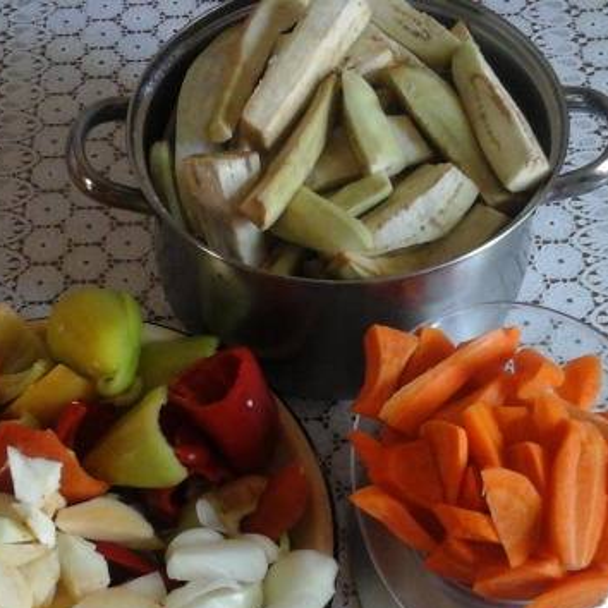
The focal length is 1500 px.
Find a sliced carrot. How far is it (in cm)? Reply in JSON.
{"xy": [445, 380], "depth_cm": 78.1}
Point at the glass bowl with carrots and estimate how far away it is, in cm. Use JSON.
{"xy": [526, 485], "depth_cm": 73.4}
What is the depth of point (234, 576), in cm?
78.1
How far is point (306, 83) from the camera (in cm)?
85.2
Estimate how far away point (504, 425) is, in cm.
76.3
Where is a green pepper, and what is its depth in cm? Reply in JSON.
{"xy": [97, 337], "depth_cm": 83.4}
